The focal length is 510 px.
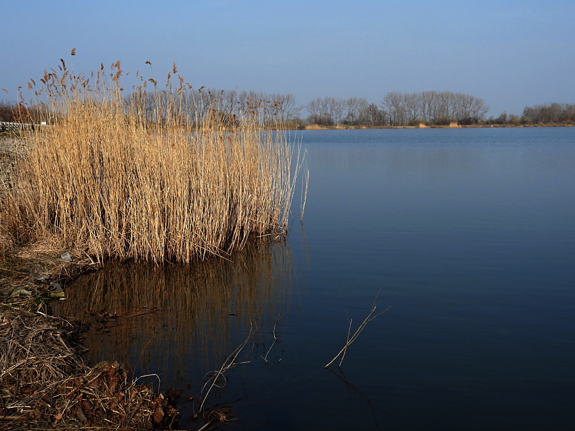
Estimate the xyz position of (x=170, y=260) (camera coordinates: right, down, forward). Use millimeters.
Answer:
(-1391, 541, 6153)

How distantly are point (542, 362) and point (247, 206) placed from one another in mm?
4366

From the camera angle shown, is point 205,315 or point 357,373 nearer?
point 357,373

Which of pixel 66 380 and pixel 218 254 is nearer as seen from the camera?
pixel 66 380

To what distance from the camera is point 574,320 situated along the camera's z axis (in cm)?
426

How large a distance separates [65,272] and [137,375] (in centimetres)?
248

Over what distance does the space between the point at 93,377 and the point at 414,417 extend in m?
1.86

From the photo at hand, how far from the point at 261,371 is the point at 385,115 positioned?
62483 mm

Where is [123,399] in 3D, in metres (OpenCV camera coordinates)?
(-0.90, 1.01, 2.84)

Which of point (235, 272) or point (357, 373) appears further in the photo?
point (235, 272)

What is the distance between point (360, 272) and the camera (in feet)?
18.6

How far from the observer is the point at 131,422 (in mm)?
2735

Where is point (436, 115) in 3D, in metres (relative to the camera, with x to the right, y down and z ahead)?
(18.91, -12.67, 64.92)

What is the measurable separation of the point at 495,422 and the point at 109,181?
15.6 feet

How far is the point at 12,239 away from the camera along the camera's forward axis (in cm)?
601

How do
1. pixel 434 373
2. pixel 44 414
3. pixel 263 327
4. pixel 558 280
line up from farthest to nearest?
1. pixel 558 280
2. pixel 263 327
3. pixel 434 373
4. pixel 44 414

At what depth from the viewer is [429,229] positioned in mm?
7646

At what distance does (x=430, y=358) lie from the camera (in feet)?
12.1

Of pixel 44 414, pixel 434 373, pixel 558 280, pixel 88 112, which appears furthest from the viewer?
pixel 88 112

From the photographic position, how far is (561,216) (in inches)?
326

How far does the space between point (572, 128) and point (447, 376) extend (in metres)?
47.8

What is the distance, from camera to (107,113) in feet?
20.2

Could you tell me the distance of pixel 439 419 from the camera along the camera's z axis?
9.81 ft
